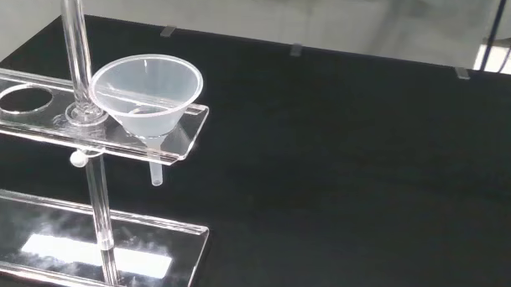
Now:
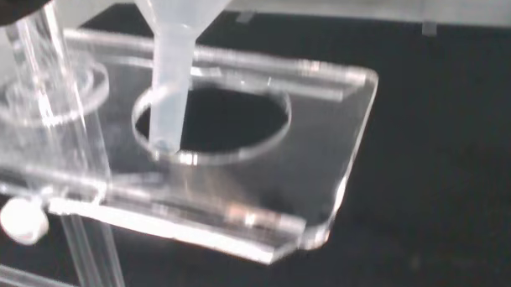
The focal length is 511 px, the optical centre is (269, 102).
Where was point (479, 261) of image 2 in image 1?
[284, 198]
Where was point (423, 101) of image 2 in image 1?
[279, 104]
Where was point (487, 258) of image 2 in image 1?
[289, 196]
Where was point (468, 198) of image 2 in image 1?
[288, 165]
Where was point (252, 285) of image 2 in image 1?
[162, 211]
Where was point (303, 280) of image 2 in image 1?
[190, 208]
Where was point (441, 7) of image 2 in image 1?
[323, 19]
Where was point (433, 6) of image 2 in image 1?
[317, 18]
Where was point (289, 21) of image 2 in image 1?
[200, 37]
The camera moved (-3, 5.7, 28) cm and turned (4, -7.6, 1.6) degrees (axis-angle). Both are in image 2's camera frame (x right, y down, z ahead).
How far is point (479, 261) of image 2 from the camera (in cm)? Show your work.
Match in image 1: (284, 198)
Lens distortion: small
With the camera's turn undone = (284, 198) rotated by (-4, 7.6, -1.6) degrees = (357, 236)
Shift in x = 357 − 479 = -122 px
Pixels from centre = 357 − 269 = 88 px
Depth = (focal length × move right − pixels from centre × move ahead) ÷ shift = (511 × (-3) − 88 × 28) ÷ (-122) = (-1533 − 2464) ÷ (-122) = -3997 ÷ (-122) = 32.8 cm
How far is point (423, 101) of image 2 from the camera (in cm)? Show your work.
Match in image 1: (279, 104)
Lens distortion: small
With the camera's turn undone = (279, 104) rotated by (-4, 7.6, -1.6) degrees = (348, 139)
Shift in x = 348 − 423 = -75 px
Pixels from centre = 348 − 269 = 79 px
Depth = (focal length × move right − pixels from centre × move ahead) ÷ shift = (511 × (-3) − 79 × 28) ÷ (-75) = (-1533 − 2212) ÷ (-75) = -3745 ÷ (-75) = 49.9 cm
